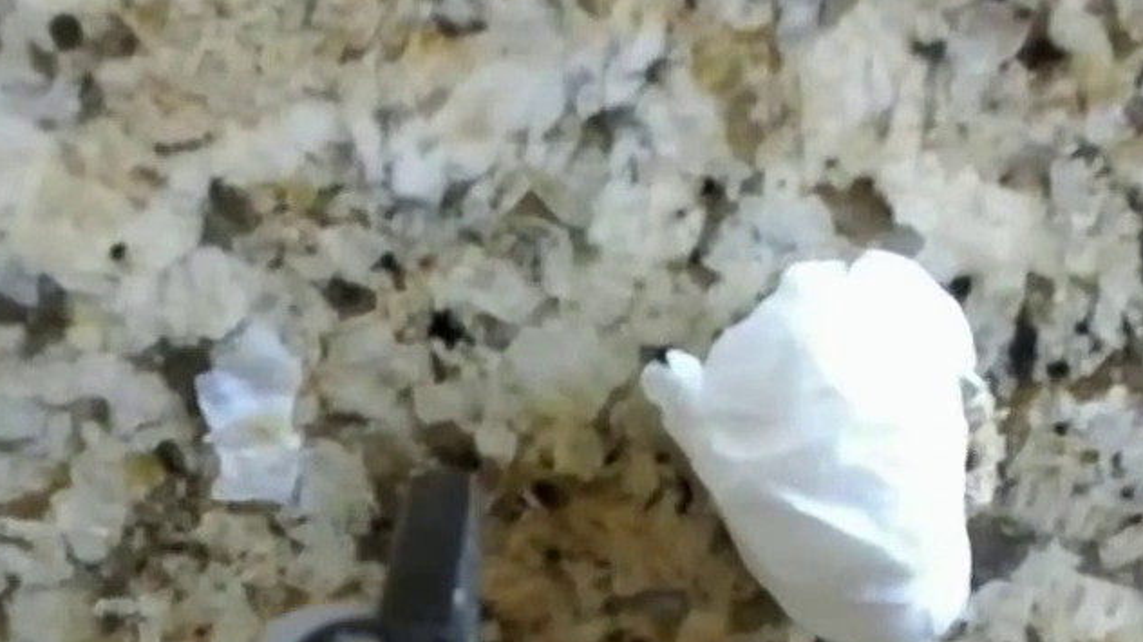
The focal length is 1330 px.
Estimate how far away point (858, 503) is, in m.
0.17
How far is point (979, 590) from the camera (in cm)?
22.3
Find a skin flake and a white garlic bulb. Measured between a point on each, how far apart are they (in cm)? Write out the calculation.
Skin flake: pixel (257, 418), depth ≈ 20.0 cm
White garlic bulb: pixel (849, 453), depth ≈ 16.8 cm
Offset across the image ≈ 8.3 cm
Depth offset = 20.0 - 16.8 = 3.2 cm
Distance = √(offset across the image² + depth offset²) = √(8.3² + 3.2²) = 8.9 cm
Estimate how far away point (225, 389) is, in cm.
19.8
